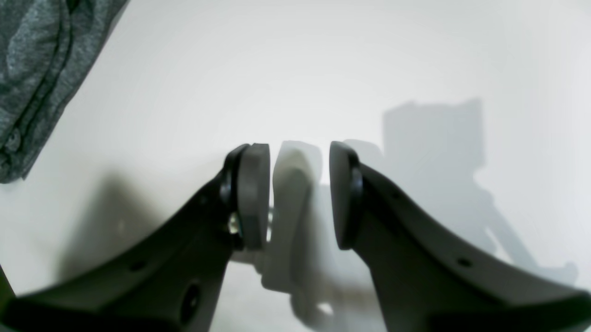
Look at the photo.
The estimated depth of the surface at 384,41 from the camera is 13.8 cm.
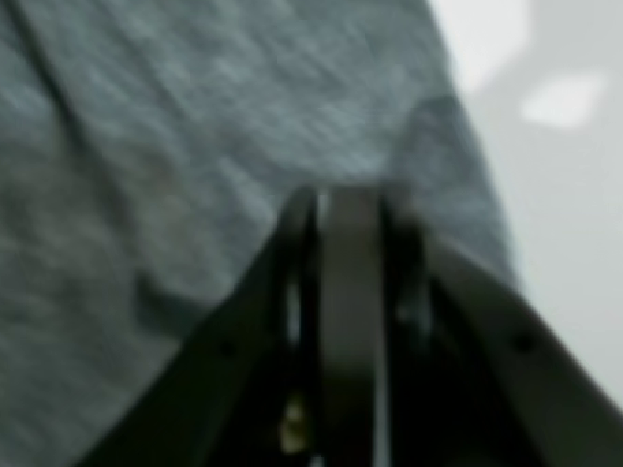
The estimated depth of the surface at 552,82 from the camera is 16.6 cm.
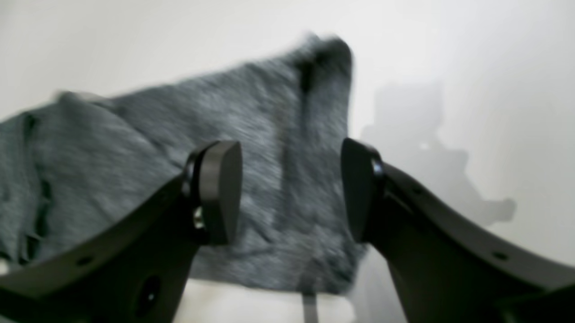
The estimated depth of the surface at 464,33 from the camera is 18.8 cm.
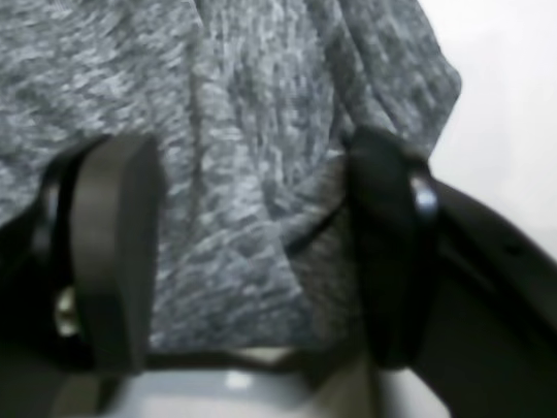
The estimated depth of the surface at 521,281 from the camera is 7.1 cm.
